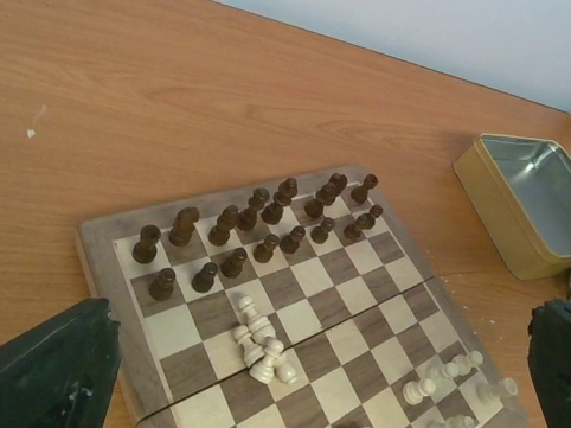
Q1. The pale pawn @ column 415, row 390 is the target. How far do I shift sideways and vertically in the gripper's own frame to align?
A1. 7.1cm right / 23.9cm down

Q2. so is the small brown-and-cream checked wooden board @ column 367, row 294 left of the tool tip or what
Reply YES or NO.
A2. NO

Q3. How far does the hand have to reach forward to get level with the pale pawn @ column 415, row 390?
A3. 17.8cm

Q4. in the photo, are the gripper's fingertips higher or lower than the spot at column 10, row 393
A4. higher

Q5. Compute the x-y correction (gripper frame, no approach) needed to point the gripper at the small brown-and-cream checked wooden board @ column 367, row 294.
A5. 3.9cm right / 20.4cm down

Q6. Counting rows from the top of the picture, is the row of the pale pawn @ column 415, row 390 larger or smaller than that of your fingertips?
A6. larger

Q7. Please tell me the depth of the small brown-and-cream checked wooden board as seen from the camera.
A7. 40.4cm

